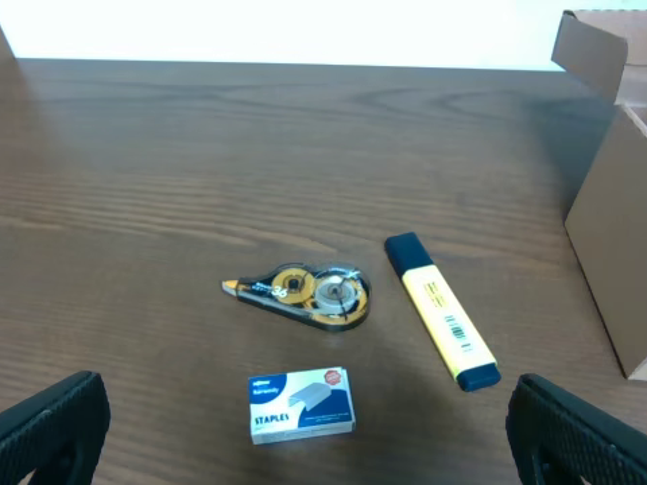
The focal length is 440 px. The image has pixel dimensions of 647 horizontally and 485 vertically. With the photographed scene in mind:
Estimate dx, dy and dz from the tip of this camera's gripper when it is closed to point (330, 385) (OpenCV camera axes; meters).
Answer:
(0.009, 0.041, 0.135)

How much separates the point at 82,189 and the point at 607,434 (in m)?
0.414

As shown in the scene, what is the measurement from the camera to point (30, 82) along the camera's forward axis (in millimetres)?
551

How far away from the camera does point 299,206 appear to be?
0.363m

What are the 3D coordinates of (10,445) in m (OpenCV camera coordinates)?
(-0.048, 0.031, 0.064)

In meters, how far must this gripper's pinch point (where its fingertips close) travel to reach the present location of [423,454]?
0.154

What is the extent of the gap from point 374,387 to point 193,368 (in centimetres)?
10.5

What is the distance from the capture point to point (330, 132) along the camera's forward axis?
44.9cm

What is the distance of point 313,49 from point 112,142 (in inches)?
11.13

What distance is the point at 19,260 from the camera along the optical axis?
0.317 m

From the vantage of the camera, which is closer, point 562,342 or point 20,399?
point 20,399

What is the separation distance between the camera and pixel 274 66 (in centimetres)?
57.6

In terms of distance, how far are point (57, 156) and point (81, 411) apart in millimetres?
419

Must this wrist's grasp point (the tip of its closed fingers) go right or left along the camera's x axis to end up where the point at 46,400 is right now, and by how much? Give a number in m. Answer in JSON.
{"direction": "left", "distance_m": 0.044}

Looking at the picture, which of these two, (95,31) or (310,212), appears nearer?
(310,212)

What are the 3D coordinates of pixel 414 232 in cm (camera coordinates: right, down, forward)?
(6.9, -0.8, 34.0)

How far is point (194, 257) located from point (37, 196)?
0.581 ft

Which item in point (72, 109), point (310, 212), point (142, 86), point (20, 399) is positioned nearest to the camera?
point (20, 399)

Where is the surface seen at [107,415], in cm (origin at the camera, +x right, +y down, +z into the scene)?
(-4.9, 3.9, 9.6)

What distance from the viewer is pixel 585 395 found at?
0.243m

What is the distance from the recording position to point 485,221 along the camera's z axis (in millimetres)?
349

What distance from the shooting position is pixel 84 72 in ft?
1.884

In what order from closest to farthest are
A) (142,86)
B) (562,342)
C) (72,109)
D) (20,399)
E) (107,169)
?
(20,399) < (562,342) < (107,169) < (72,109) < (142,86)

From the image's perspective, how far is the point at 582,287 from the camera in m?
0.299

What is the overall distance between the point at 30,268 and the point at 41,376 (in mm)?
100

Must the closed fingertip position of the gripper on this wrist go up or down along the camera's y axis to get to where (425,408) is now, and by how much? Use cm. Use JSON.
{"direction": "down", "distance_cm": 5.5}

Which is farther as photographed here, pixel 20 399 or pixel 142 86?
pixel 142 86
